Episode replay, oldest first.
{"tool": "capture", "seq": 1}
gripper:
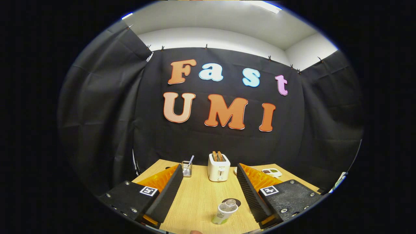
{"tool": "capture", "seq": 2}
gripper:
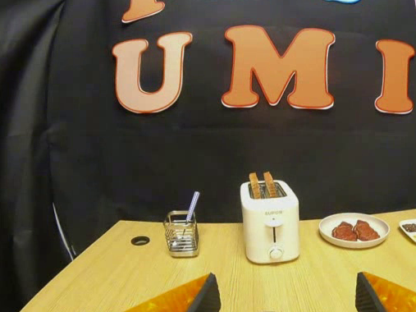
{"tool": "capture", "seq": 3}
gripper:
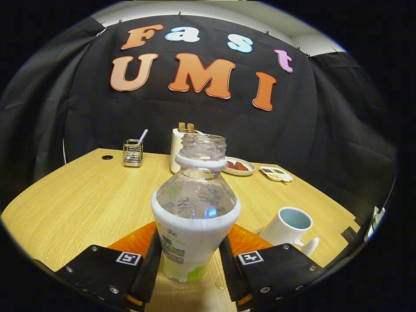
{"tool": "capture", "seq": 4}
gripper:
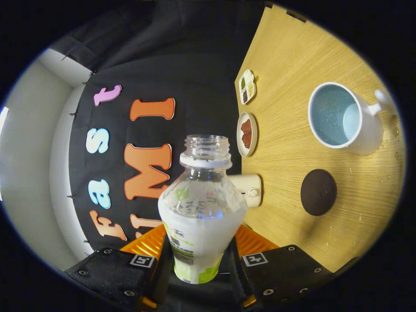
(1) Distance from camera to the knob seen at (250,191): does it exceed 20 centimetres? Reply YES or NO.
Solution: YES
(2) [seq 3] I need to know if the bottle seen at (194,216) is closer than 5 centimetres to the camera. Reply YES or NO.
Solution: NO
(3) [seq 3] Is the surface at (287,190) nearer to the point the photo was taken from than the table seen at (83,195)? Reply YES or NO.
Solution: NO
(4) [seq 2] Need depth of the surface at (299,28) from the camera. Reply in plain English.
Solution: Roughly 72.5 centimetres.
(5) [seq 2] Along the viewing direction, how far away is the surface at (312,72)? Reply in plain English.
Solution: About 72.3 centimetres from the camera.
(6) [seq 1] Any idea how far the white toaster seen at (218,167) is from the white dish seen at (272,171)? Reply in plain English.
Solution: About 49.6 centimetres.
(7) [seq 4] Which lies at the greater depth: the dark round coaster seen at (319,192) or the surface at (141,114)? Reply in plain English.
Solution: The surface at (141,114) is the more distant one.
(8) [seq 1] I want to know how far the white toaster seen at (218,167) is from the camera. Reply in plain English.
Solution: It's 51.6 centimetres away.
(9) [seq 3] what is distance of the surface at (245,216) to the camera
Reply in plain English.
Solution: It's roughly 28.3 centimetres from the lens.
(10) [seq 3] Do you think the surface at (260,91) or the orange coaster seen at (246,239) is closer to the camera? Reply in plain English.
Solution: The orange coaster seen at (246,239) is in front.
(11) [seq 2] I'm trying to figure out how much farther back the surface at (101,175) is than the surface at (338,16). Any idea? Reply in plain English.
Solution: 19.8 centimetres farther.
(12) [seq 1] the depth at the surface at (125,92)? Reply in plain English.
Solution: Around 68.1 centimetres.
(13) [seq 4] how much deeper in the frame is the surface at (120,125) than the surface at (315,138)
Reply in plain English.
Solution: by 54.6 centimetres
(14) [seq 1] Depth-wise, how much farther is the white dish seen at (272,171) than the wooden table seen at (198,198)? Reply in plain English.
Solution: Looks like 29.8 centimetres.
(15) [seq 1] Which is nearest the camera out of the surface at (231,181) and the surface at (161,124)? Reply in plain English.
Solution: I'd say the surface at (231,181).
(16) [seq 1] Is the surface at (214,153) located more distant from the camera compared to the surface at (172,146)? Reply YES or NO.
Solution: NO
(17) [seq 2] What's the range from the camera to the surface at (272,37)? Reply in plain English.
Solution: I'd say 74.0 centimetres.
